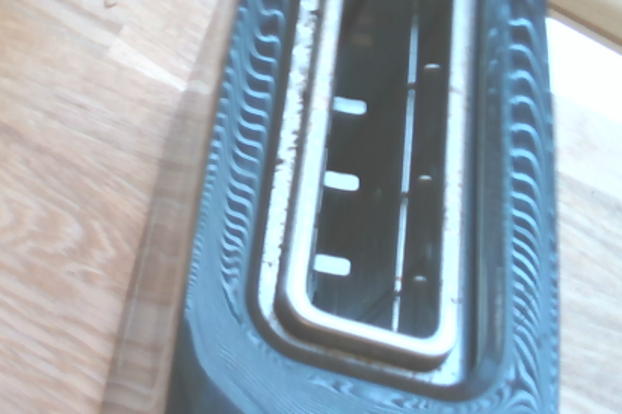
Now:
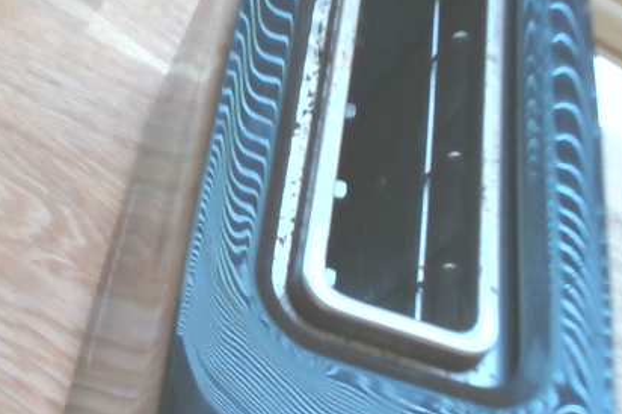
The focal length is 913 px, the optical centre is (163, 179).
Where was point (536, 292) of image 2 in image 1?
[492, 300]
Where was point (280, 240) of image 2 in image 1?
[267, 264]
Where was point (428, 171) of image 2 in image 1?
[405, 191]
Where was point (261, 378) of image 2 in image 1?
[251, 385]
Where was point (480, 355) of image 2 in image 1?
[443, 357]
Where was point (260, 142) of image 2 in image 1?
[249, 177]
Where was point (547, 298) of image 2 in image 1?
[500, 305]
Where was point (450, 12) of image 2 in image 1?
[424, 44]
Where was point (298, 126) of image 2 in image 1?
[281, 162]
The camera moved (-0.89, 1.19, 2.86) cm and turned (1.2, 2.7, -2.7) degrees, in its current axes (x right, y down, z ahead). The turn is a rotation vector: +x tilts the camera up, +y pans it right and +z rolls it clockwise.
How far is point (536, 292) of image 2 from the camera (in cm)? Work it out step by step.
Same point in image 1: (492, 300)
Lens distortion: small
With the camera's turn undone = (492, 300) rotated by (-1.2, -2.7, 2.7) degrees = (439, 332)
Parallax in x = 439 - 536 = -97 px
Pixels from centre = 439 - 163 = 276 px
Depth = (focal length * move right - pixels from centre * move ahead) / parallax = (913 * (-0.89) - 276 * 2.86) / (-97) = (-812.57 - 789.36) / (-97) = -1601.93 / (-97) = 16.5 cm
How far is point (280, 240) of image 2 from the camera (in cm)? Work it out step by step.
Same point in image 1: (267, 264)
Lens distortion: small
With the camera's turn undone = (267, 264) rotated by (-1.2, -2.7, 2.7) degrees = (219, 287)
Parallax in x = 219 - 280 = -61 px
Pixels from centre = 219 - 163 = 56 px
Depth = (focal length * move right - pixels from centre * move ahead) / parallax = (913 * (-0.89) - 56 * 2.86) / (-61) = (-812.57 - 160.16) / (-61) = -972.73 / (-61) = 15.9 cm
